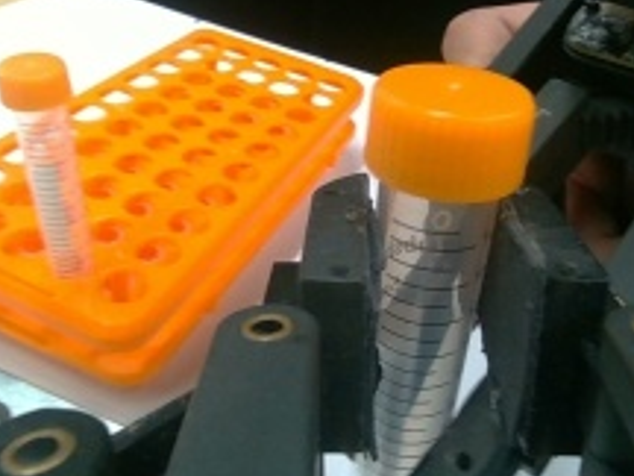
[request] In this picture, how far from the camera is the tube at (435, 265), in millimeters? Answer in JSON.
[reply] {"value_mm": 88}
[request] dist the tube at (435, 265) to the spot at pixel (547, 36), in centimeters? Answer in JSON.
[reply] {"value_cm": 7.8}
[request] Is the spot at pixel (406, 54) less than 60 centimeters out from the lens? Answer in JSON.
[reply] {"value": false}
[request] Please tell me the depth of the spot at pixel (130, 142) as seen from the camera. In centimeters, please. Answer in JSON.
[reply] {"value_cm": 31.2}
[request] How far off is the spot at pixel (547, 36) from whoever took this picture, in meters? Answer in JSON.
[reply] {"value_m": 0.138}
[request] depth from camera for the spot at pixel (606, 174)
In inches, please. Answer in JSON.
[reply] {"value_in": 6.9}
